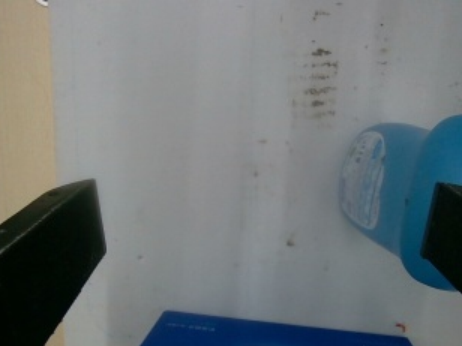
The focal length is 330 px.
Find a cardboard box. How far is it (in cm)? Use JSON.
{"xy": [188, 336], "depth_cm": 30.1}
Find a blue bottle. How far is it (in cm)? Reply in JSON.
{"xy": [405, 158], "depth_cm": 17.4}
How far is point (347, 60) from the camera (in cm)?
29.1
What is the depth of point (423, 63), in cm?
28.3
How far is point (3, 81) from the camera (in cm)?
35.3
